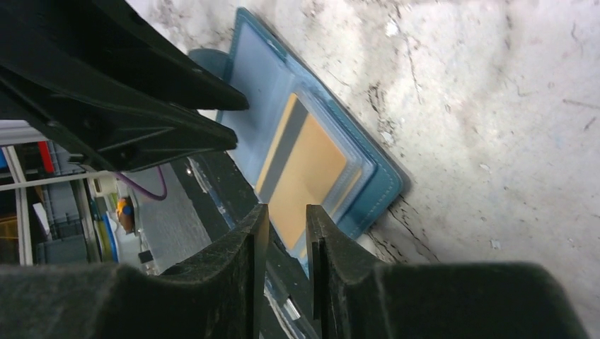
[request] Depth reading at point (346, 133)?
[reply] ~14.8cm.
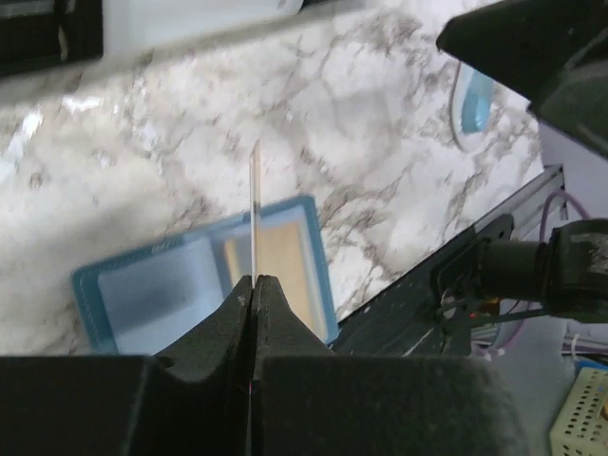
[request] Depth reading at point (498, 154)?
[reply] ~51.2cm.
